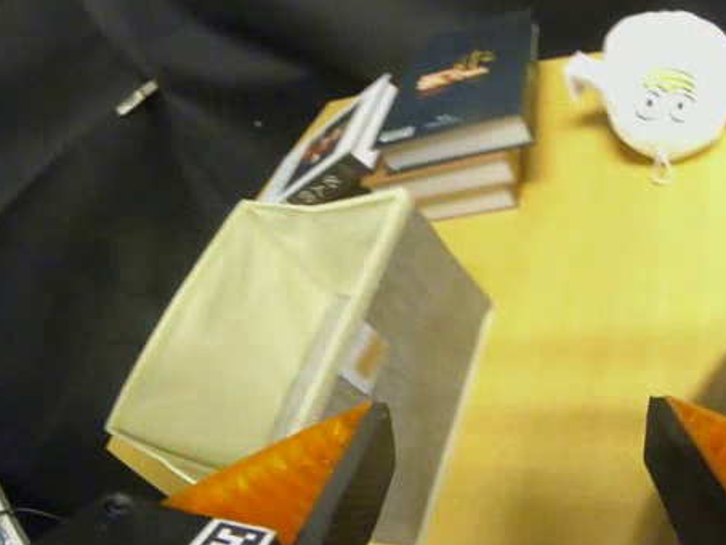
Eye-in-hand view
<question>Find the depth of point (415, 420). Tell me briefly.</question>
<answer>Around 35.9 cm.</answer>
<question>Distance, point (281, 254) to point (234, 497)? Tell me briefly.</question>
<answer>Straight line: 41.9 cm.</answer>
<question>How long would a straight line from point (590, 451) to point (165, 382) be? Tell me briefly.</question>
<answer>About 35.1 cm, straight-line.</answer>
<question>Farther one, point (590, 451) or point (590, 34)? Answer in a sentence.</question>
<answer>It would be point (590, 34).</answer>
